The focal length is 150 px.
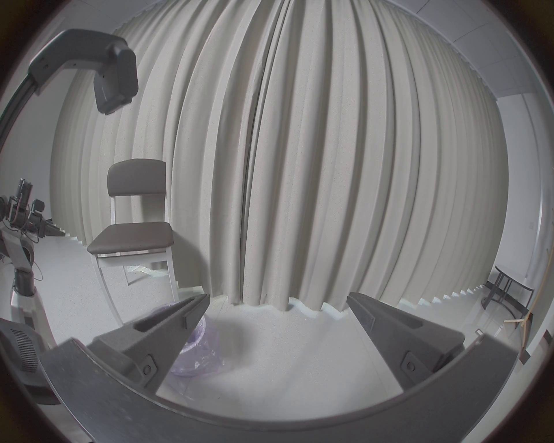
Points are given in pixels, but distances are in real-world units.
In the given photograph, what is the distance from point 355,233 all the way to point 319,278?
0.297m

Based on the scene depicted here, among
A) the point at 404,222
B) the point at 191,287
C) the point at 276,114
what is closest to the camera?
the point at 276,114

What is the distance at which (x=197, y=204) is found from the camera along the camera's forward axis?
750mm

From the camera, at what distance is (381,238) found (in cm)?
70.4

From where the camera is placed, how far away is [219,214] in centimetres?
71.5

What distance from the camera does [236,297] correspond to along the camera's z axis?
0.774 metres

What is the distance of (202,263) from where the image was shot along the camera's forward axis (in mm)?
809

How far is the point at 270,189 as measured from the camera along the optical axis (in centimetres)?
65.0

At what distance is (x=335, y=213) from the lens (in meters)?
0.663

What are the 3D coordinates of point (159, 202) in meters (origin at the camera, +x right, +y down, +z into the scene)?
(-0.764, -0.124, 0.816)

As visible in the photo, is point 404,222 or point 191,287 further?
point 191,287

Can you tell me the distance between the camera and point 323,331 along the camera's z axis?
675mm

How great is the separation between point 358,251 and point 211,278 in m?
0.809

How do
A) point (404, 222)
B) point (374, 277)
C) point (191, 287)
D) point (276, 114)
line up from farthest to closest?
point (191, 287) → point (374, 277) → point (404, 222) → point (276, 114)

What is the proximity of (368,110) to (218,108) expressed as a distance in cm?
73.3

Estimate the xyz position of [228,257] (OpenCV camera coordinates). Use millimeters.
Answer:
(-238, 181, 719)

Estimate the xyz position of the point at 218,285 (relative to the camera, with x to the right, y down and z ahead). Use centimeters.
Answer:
(-34.3, 38.0, 81.0)

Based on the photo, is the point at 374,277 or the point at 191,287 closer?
the point at 374,277

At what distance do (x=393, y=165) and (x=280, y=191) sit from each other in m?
0.606

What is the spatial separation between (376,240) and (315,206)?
394mm

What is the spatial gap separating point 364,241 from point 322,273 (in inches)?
10.60

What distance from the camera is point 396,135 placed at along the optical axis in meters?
0.577

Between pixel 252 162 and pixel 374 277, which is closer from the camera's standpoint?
pixel 252 162
